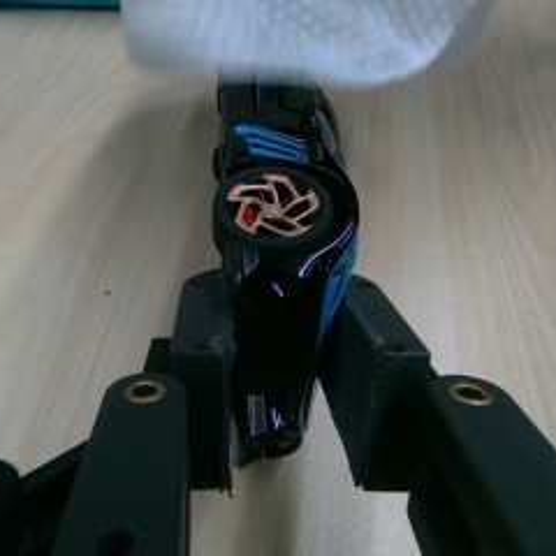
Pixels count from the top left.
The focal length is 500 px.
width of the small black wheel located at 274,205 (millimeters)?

18 mm

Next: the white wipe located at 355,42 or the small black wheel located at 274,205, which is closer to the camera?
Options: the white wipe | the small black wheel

the small black wheel

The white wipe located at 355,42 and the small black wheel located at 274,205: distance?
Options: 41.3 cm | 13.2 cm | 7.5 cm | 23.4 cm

7.5 cm

